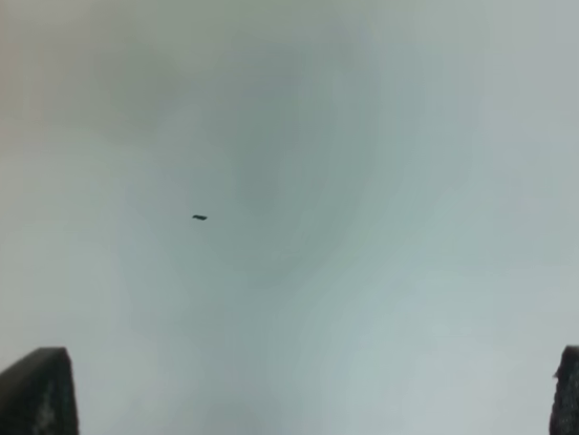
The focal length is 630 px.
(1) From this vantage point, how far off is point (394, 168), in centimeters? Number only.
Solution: 37.6
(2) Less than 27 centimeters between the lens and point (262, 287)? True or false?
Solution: False.
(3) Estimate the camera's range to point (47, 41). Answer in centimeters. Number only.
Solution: 36.0
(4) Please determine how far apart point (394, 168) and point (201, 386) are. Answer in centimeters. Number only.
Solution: 17.4
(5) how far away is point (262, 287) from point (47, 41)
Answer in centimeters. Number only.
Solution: 18.5
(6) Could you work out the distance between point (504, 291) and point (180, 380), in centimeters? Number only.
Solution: 20.2
